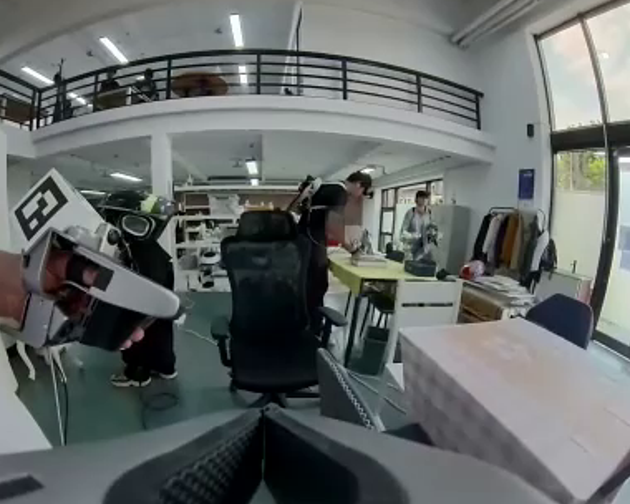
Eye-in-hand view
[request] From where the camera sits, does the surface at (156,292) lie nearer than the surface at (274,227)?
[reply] yes
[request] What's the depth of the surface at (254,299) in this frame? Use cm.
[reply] 172.0 centimetres
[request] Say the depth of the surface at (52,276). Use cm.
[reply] 15.3 centimetres
